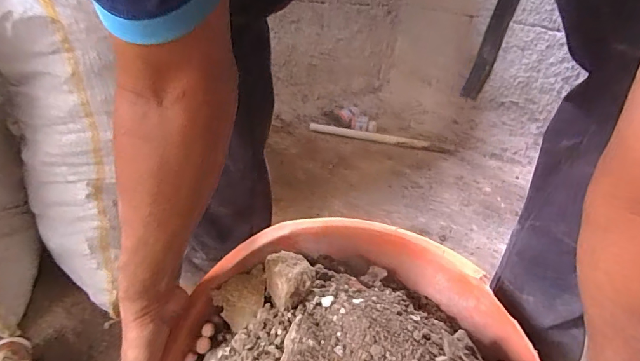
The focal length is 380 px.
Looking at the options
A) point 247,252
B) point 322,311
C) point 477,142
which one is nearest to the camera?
point 322,311

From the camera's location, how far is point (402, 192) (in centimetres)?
102.1

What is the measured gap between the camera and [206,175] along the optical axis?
13.84 inches

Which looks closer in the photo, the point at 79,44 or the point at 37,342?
the point at 79,44

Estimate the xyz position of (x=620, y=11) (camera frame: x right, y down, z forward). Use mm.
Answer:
(289, -162, 369)

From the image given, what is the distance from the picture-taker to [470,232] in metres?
0.863

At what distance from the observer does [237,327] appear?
47.1 centimetres

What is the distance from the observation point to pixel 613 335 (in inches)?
12.18

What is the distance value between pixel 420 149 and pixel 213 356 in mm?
953

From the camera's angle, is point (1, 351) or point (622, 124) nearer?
point (622, 124)

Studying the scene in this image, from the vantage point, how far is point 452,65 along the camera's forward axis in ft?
4.476

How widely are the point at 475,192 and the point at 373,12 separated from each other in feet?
2.410

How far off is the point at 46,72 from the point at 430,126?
1167 mm

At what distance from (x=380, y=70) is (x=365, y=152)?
0.462 meters

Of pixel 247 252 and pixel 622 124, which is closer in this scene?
pixel 622 124

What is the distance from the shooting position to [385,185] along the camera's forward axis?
1.043m

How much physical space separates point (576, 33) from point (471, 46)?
3.191 ft

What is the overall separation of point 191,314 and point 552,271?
0.445 m

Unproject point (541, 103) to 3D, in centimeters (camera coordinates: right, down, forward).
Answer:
(62.9, -21.9, 108.8)

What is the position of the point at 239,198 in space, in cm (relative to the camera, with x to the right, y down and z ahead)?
(-11.7, 2.6, 55.3)

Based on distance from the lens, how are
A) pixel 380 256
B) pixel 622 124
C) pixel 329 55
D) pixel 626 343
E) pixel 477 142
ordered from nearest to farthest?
1. pixel 622 124
2. pixel 626 343
3. pixel 380 256
4. pixel 477 142
5. pixel 329 55

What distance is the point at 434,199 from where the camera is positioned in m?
1.011

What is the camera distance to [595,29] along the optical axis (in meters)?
0.399
